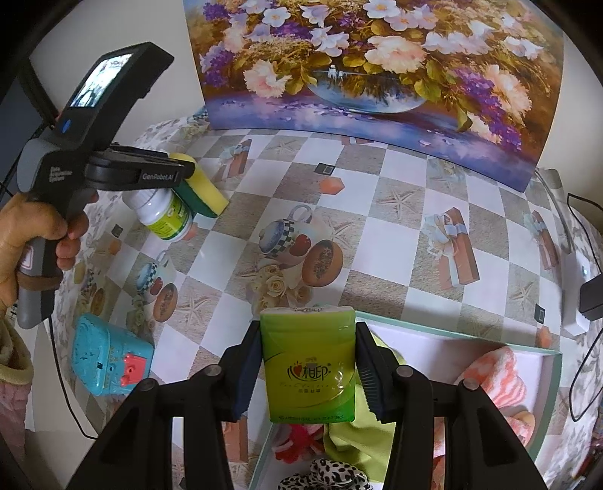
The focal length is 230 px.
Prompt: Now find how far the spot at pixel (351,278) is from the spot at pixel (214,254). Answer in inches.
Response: 6.5 inches

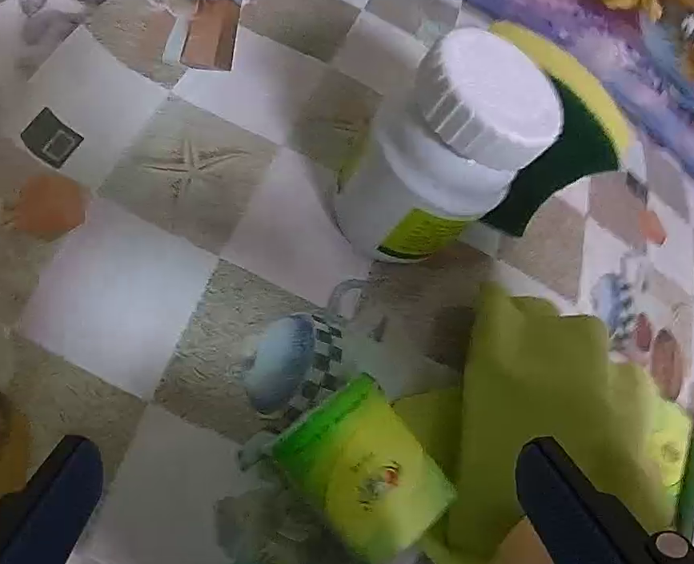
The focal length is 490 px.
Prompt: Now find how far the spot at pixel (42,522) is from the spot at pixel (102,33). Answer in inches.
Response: 8.6 inches

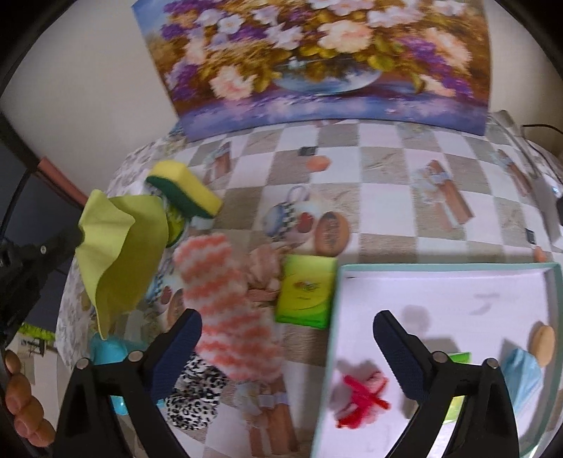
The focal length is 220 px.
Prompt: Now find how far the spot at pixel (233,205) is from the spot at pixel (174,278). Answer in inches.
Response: 5.0 inches

